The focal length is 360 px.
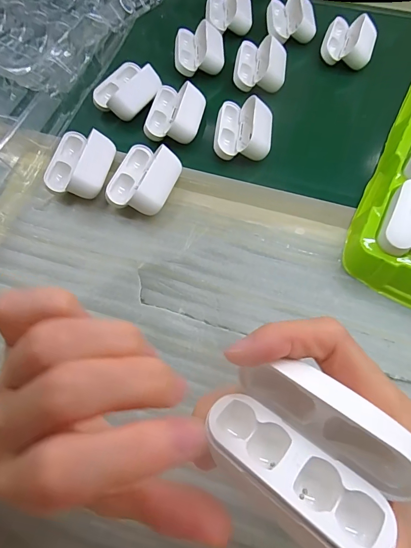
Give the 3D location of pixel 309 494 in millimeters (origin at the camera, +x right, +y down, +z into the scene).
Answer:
(35, 75, 122)

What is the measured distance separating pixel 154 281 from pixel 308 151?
20.9 centimetres

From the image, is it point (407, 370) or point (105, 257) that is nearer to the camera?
point (407, 370)

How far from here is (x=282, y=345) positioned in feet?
0.41

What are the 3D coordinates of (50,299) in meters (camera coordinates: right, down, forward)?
(-0.052, 0.009, 0.121)

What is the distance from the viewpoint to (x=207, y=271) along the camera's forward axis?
0.963 ft

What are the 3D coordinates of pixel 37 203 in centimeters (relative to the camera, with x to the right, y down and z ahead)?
(-15.4, -6.4, 32.9)

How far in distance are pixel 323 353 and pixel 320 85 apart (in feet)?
1.20

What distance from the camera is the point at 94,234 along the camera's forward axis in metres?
0.32

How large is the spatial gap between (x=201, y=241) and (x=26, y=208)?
6.43 inches

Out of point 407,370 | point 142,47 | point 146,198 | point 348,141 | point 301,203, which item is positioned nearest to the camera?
point 407,370

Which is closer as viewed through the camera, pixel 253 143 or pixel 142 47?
pixel 253 143

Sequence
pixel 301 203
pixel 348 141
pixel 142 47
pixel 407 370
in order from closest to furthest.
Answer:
pixel 407 370 < pixel 301 203 < pixel 348 141 < pixel 142 47

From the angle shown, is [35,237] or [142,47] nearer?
[35,237]

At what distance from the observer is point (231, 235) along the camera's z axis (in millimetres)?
306

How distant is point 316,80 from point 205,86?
0.12 m

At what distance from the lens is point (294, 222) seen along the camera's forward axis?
313mm

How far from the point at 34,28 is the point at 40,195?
194 millimetres

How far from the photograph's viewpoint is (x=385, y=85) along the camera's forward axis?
15.13 inches

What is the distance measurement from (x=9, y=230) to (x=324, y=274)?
0.27 metres

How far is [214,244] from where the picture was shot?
30.1 cm

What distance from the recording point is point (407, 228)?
258mm

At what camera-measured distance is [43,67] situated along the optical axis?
35.2 centimetres
